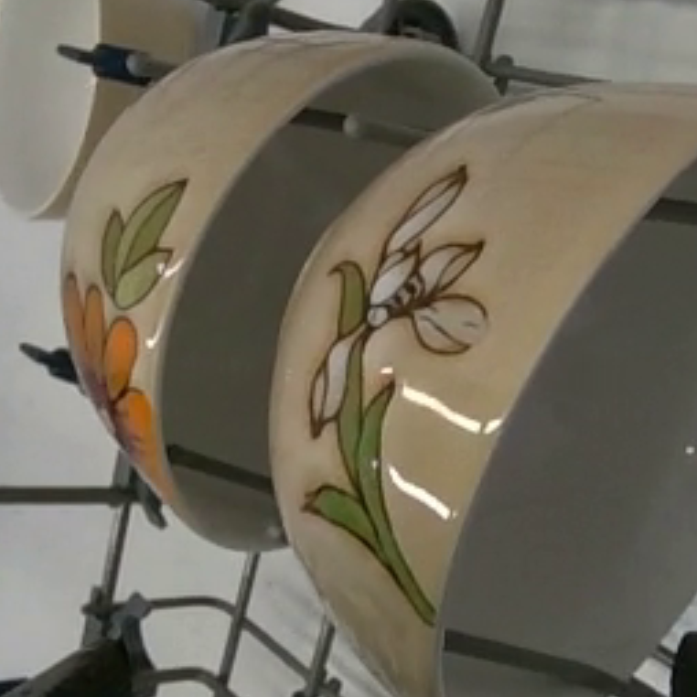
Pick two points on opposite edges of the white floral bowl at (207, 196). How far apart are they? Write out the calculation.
Physical size ≈ 9.1 cm
Opposite edges: (132, 462), (337, 34)
Size in the image = √((337 − 132)² + (462 − 34)²) = 475 px
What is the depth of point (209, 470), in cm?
21.9
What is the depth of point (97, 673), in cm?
12.9
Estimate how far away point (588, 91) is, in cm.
15.6
